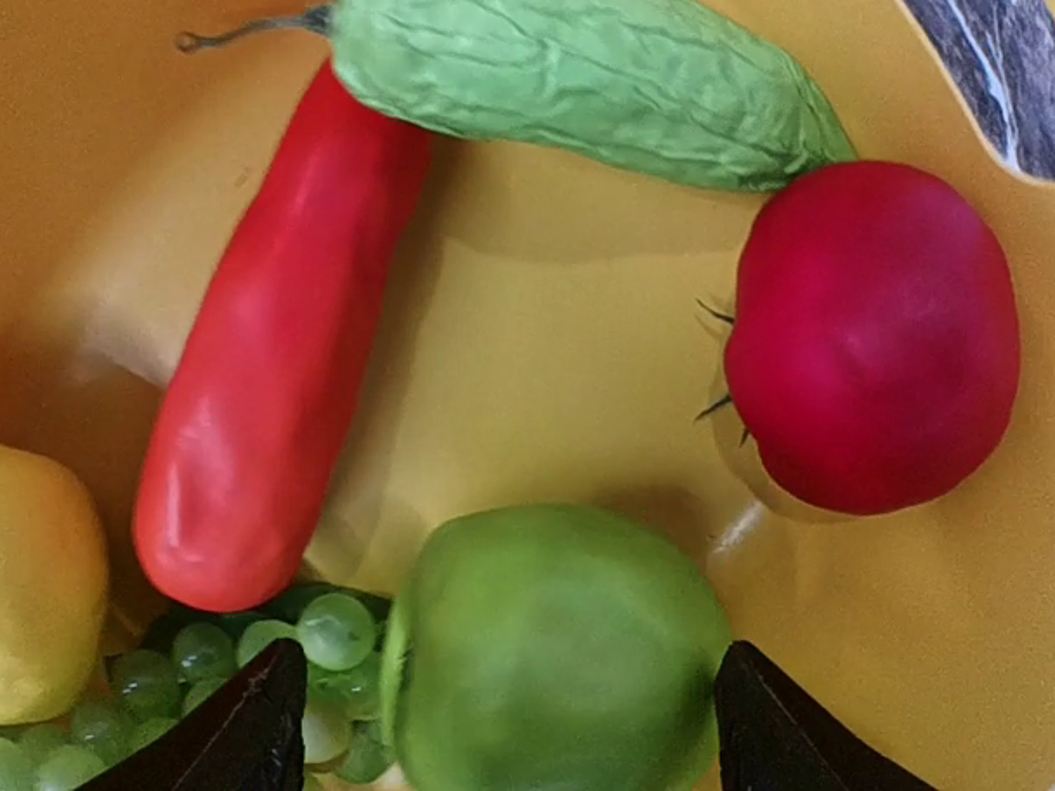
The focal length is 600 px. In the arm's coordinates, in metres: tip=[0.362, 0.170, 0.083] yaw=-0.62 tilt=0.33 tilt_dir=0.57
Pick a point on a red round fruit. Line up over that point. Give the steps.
Red round fruit: pixel (875, 340)
Going straight down, the gripper lands at: (512, 677)
Error right in the picture ≈ 0.071 m
Error up in the picture ≈ 0.057 m
Picture right, in the arm's axes = (cos(yaw), sin(yaw)) = (cos(-0.62), sin(-0.62)) = (0.814, -0.581)
Picture up, in the arm's axes = (-sin(yaw), cos(yaw)) = (0.581, 0.814)
Move = error right * picture right + error up * picture up = 0.071 * (0.814, -0.581) + 0.057 * (0.581, 0.814) = (0.091, 0.005) m
Goal = tip + move = (0.362, 0.170) + (0.091, 0.005) = (0.453, 0.175) m
Length of the move = sqrt(0.091^2 + 0.005^2) = 0.091 m
Lined up to begin with (within 0.02 m)? 0.091 >= 0.02, so no
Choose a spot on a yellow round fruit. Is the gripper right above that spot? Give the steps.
Yellow round fruit: pixel (37, 540)
Going straight down, the gripper lands at: (512, 677)
Error right in the picture ≈ -0.100 m
Error up in the picture ≈ 0.018 m
Picture right, in the arm's axes = (cos(yaw), sin(yaw)) = (cos(-0.62), sin(-0.62)) = (0.814, -0.581)
Picture up, in the arm's axes = (-sin(yaw), cos(yaw)) = (0.581, 0.814)
Move = error right * picture right + error up * picture up = -0.100 * (0.814, -0.581) + 0.018 * (0.581, 0.814) = (-0.071, 0.073) m
Goal = tip + move = (0.362, 0.170) + (-0.071, 0.073) = (0.291, 0.243) m
Length of the move = sqrt((-0.071)^2 + 0.073^2) = 0.102 m
Lined up (within 0.02 m)? 0.102 >= 0.02, so no
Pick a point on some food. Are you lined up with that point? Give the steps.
Food: pixel (257, 408)
Going straight down, the gripper lands at: (512, 677)
Error right in the picture ≈ -0.046 m
Error up in the picture ≈ 0.044 m
Picture right, in the arm's axes = (cos(yaw), sin(yaw)) = (cos(-0.62), sin(-0.62)) = (0.814, -0.581)
Picture up, in the arm's axes = (-sin(yaw), cos(yaw)) = (0.581, 0.814)
Move = error right * picture right + error up * picture up = -0.046 * (0.814, -0.581) + 0.044 * (0.581, 0.814) = (-0.012, 0.063) m
Goal = tip + move = (0.362, 0.170) + (-0.012, 0.063) = (0.350, 0.233) m
Length of the move = sqrt((-0.012)^2 + 0.063^2) = 0.064 m
Lined up (within 0.02 m)? 0.064 >= 0.02, so no
